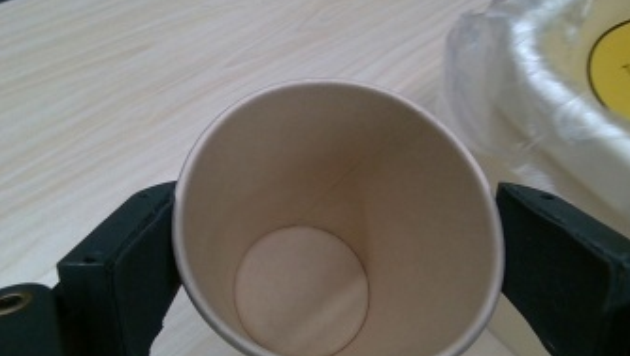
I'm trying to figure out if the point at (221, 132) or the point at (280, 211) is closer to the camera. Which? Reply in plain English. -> Pretty sure it's the point at (221, 132).
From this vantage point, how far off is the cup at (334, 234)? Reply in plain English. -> Approximately 6.5 in.
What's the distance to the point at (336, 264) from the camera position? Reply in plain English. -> Its depth is about 6.4 in.
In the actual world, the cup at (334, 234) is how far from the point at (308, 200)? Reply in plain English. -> 0.8 in or so.
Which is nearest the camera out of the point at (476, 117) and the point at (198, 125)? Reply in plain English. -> The closer one is the point at (476, 117).
